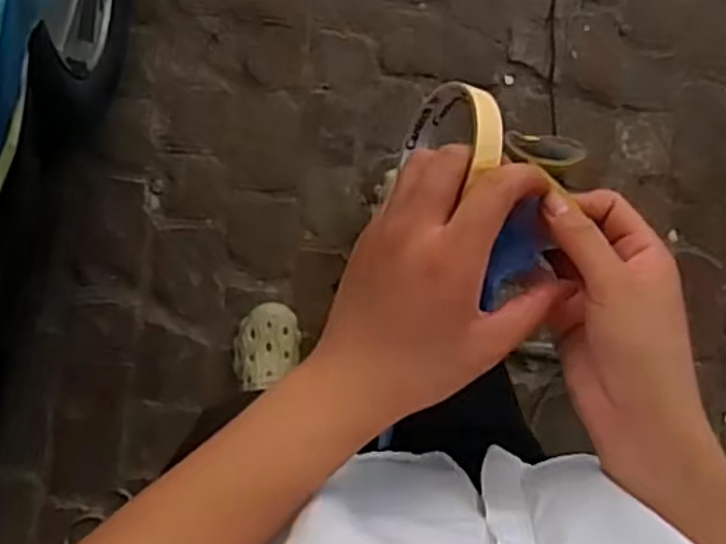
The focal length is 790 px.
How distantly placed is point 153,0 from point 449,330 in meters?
1.131

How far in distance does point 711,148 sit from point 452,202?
4.274ft

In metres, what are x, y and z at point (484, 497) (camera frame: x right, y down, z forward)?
(0.065, 0.116, 0.421)

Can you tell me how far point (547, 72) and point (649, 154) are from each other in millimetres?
252

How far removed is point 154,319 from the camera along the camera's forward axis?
139.1cm

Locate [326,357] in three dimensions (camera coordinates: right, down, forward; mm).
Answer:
(-16, 39, 383)

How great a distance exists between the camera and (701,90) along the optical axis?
1.439m

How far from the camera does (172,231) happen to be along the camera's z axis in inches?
53.50

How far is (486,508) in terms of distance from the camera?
40.6cm

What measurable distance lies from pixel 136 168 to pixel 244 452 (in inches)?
42.52

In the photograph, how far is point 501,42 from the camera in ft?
4.616

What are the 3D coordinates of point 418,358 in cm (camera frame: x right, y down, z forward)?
(2.6, 3.8, 36.3)

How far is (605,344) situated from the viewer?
0.366 m

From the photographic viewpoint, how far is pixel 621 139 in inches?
56.67

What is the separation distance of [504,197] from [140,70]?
1.107 metres

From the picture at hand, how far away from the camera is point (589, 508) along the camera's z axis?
0.380 m

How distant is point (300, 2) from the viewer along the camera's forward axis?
4.493 feet

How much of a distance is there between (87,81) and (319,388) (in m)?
0.856
